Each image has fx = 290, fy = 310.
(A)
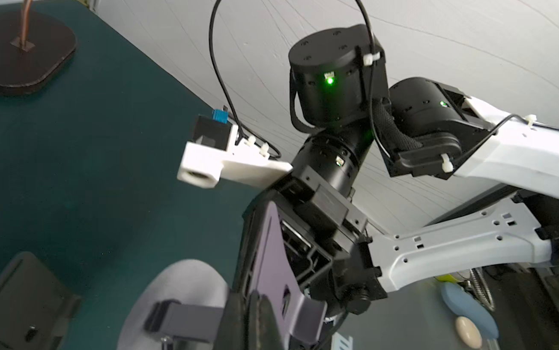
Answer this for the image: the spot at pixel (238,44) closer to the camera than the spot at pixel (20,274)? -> No
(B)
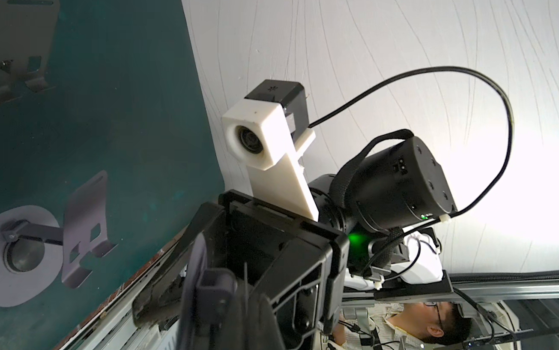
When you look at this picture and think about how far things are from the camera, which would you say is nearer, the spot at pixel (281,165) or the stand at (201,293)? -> stand at (201,293)
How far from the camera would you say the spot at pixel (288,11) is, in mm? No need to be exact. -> 683
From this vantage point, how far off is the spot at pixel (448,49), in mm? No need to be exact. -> 658
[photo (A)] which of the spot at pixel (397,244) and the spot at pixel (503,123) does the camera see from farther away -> spot at pixel (397,244)
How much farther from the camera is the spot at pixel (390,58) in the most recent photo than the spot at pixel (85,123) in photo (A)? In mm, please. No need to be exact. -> 227
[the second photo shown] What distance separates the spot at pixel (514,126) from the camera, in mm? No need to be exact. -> 675
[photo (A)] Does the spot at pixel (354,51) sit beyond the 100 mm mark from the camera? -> Yes
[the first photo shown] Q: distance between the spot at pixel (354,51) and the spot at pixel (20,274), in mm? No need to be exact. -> 326
